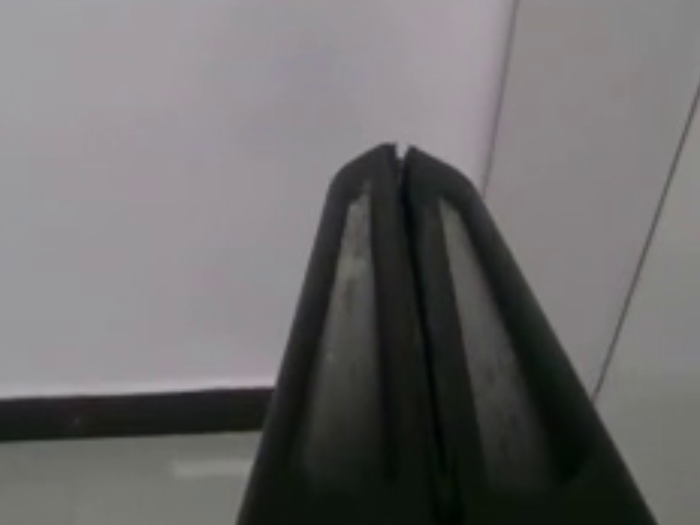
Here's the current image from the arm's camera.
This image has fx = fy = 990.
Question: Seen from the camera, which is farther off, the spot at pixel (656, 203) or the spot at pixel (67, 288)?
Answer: The spot at pixel (67, 288)

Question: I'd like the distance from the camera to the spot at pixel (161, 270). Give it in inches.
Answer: 34.6 inches

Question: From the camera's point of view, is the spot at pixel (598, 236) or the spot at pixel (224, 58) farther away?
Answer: The spot at pixel (224, 58)

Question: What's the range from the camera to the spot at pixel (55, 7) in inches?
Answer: 26.7 inches

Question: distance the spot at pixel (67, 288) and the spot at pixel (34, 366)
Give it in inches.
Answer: 4.6 inches

